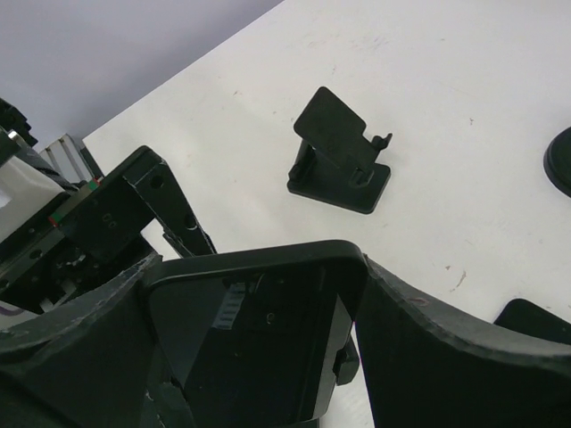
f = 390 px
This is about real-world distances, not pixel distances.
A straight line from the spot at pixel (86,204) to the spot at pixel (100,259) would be 1.6 in long.
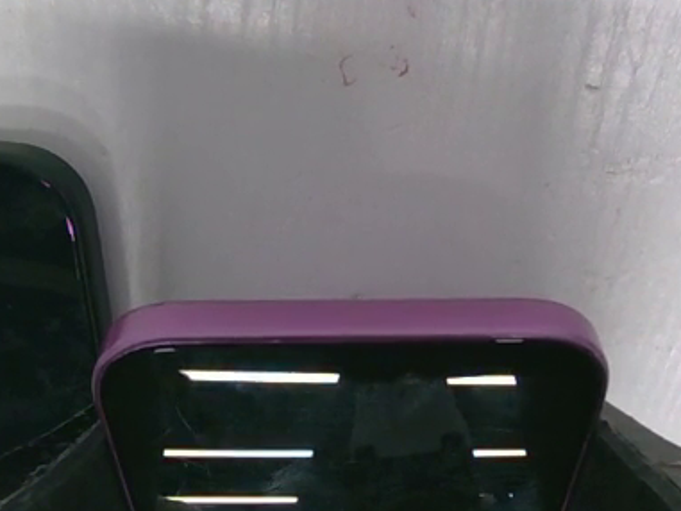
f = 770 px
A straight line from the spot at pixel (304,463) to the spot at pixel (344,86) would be 2.5 in long.
